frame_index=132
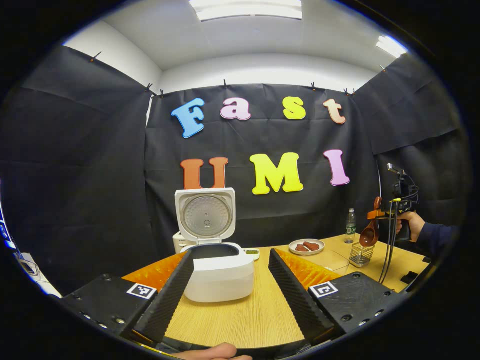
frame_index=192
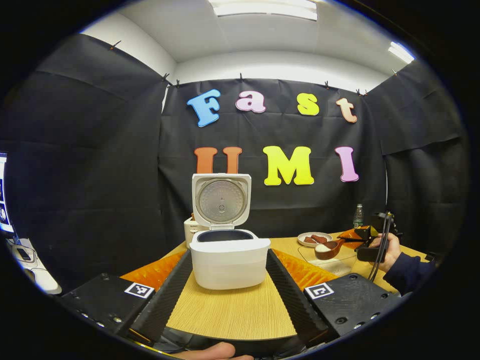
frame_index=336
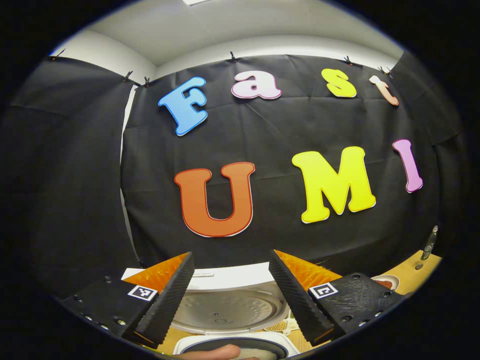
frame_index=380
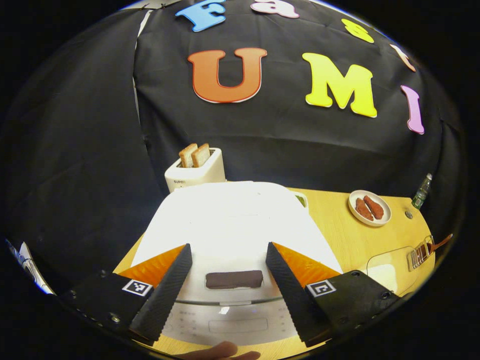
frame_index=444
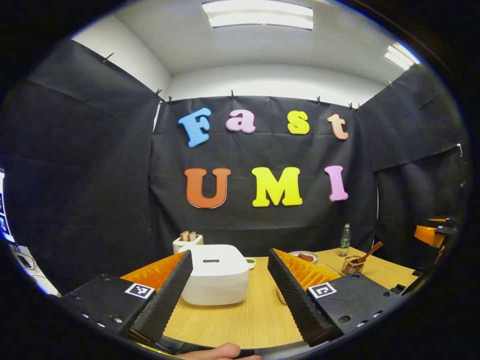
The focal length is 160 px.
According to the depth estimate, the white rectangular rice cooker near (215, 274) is 352 millimetres from the camera.
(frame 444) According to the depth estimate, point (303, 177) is 1105 millimetres from the camera.
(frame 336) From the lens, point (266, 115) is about 645 millimetres away.
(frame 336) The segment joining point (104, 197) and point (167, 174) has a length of 310 millimetres.
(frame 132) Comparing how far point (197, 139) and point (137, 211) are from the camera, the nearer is point (137, 211).
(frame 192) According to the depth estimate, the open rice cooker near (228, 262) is 343 millimetres from the camera.
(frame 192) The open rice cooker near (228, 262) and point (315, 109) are 1303 millimetres apart.
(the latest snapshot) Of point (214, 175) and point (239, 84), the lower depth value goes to point (214, 175).
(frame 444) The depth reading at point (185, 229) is 992 millimetres.
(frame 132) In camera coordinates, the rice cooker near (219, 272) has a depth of 328 millimetres.
